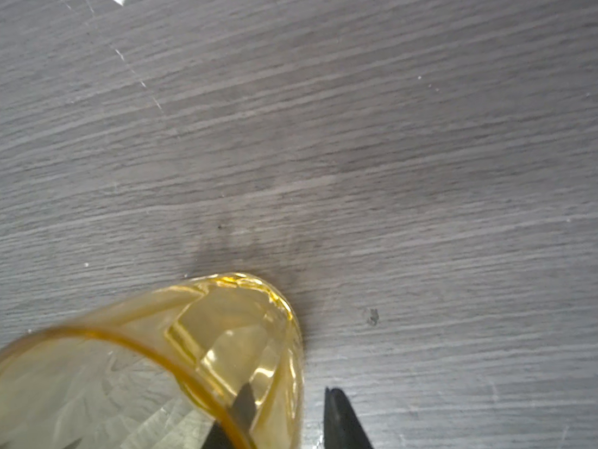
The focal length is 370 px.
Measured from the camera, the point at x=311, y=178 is 16 cm away.
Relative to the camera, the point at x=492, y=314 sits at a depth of 15 cm.
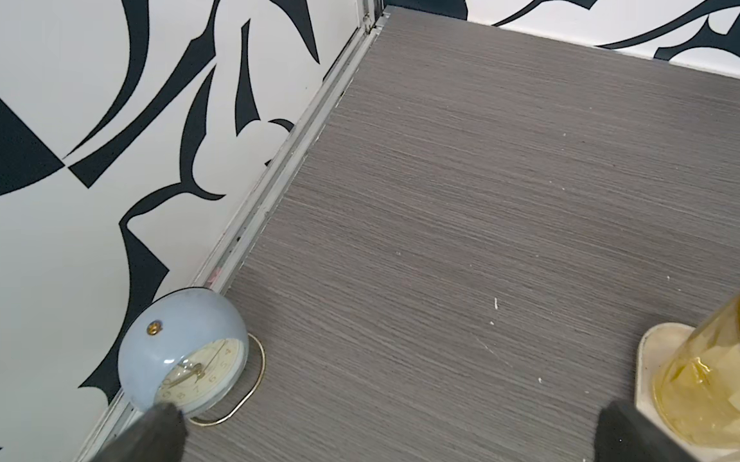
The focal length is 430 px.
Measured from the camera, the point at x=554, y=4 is 54 cm away.
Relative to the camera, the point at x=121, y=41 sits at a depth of 31 cm.
